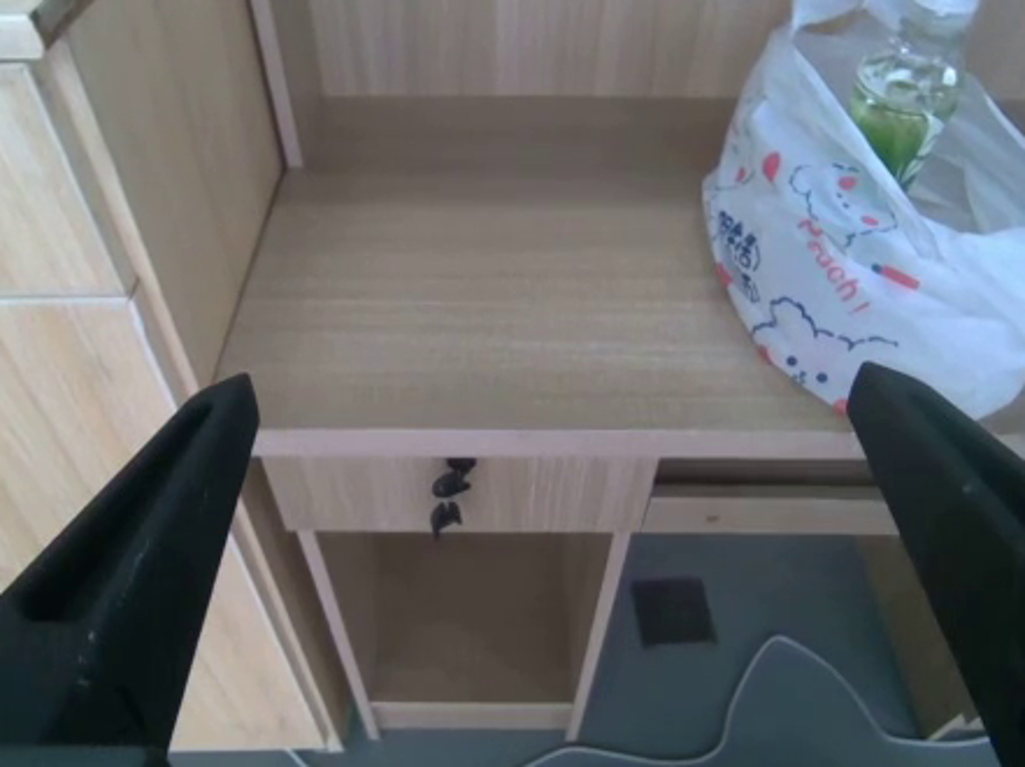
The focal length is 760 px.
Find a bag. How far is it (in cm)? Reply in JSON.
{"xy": [851, 252], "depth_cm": 44.1}
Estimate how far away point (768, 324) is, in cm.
49.7
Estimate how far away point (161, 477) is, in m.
0.104
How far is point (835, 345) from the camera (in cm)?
46.2
